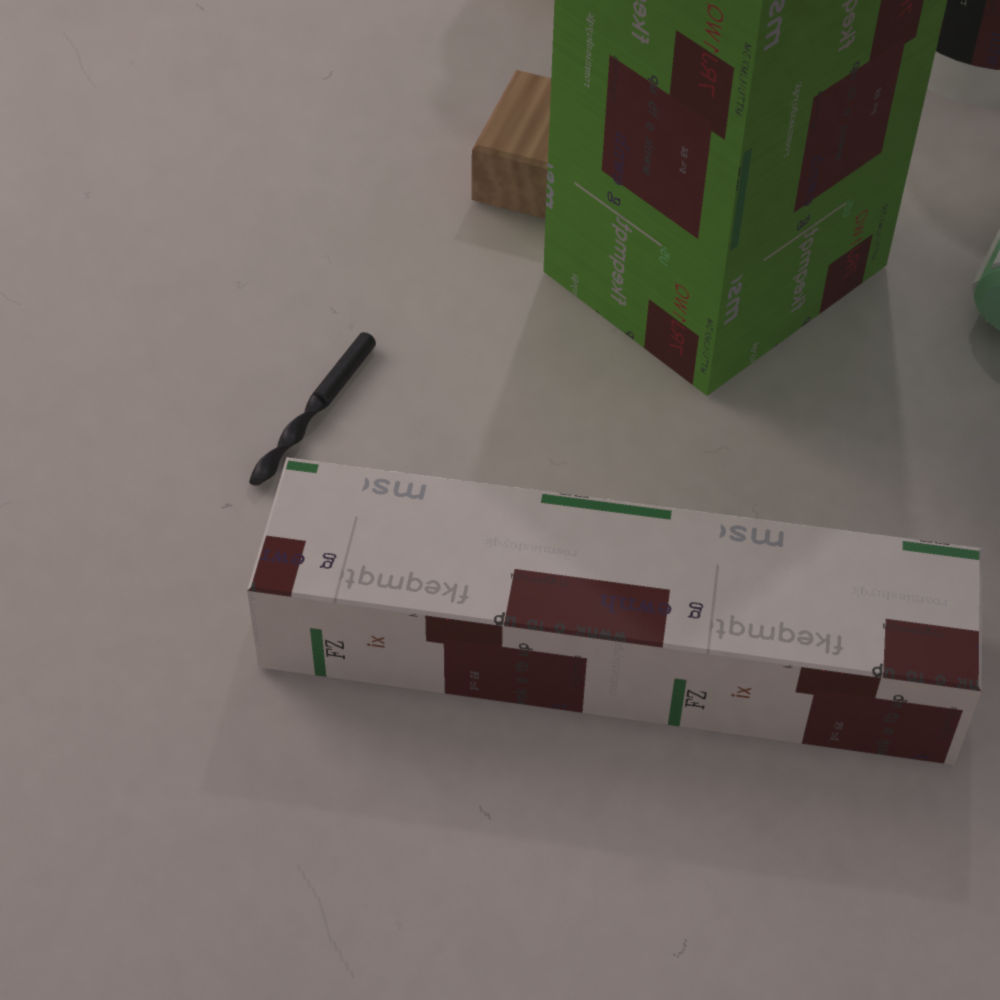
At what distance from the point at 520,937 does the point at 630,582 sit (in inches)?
3.41

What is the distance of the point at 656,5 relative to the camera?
476 mm

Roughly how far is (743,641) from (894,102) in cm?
16.1

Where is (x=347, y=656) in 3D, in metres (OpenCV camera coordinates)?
(-0.037, 0.038, 0.482)

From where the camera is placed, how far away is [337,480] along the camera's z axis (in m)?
0.488

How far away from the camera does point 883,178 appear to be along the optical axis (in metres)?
0.548

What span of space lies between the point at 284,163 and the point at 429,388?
0.342 ft

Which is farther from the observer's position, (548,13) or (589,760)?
(548,13)

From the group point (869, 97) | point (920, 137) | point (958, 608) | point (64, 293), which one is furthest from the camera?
point (920, 137)

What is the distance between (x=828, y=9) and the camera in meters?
0.470

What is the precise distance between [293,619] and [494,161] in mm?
177

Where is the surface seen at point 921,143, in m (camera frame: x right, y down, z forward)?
(0.133, -0.112, 0.621)

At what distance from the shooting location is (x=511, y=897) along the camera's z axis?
45.5cm

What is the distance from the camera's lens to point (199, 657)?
49.5 centimetres

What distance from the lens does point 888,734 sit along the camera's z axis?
0.472m

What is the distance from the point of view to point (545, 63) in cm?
64.3

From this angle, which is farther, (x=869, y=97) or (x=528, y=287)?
(x=528, y=287)
